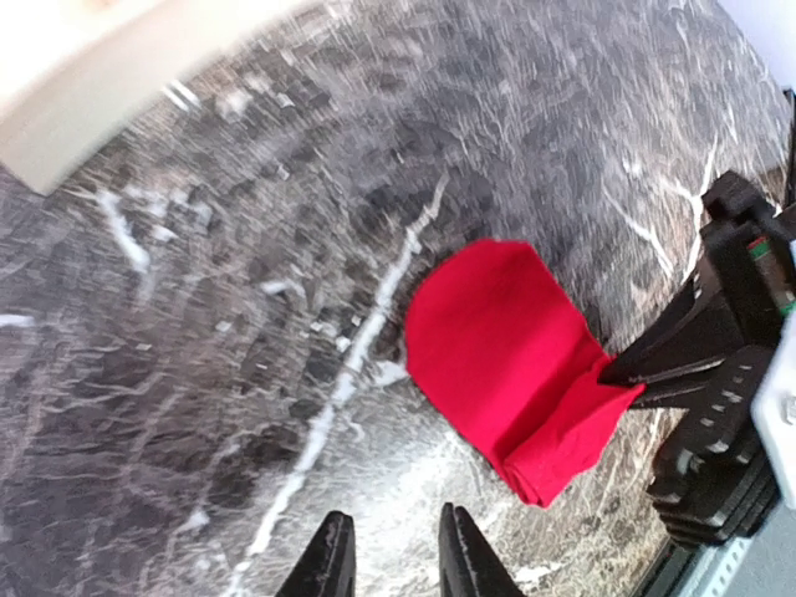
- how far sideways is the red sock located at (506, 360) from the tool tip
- 4.7 centimetres to the right or so.
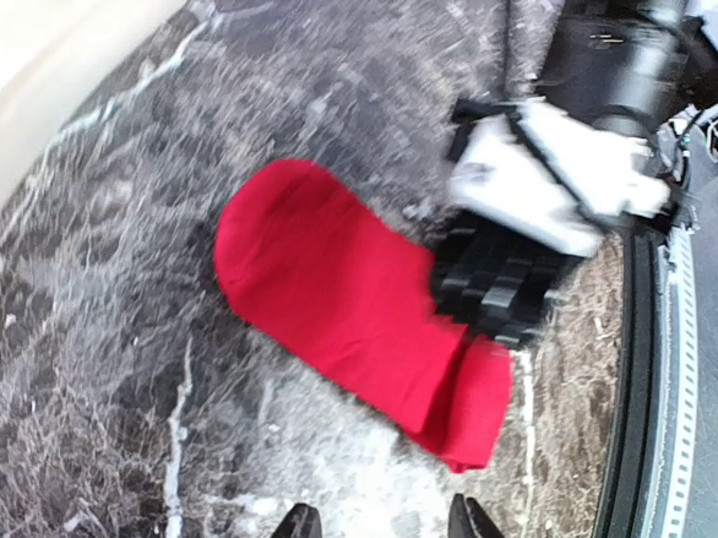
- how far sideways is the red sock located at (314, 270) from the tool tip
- 2.8 centimetres to the left or so.
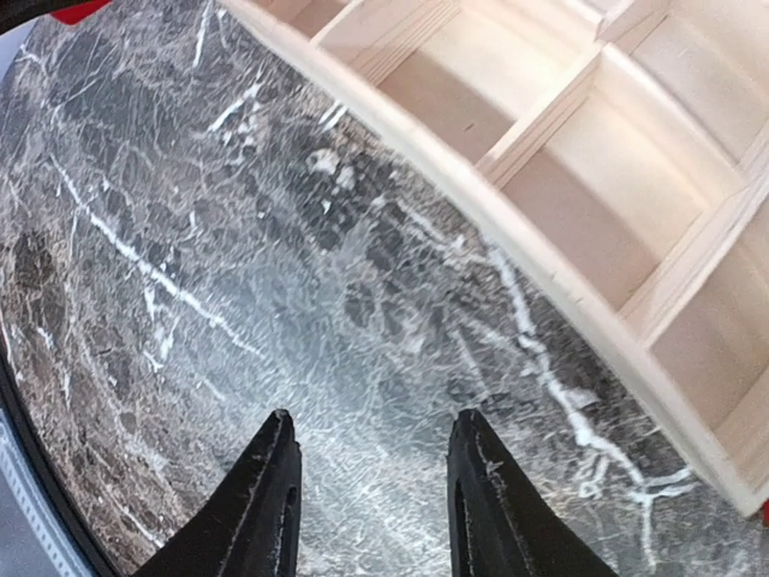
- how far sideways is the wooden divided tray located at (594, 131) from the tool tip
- 9.1 centimetres to the right or so.
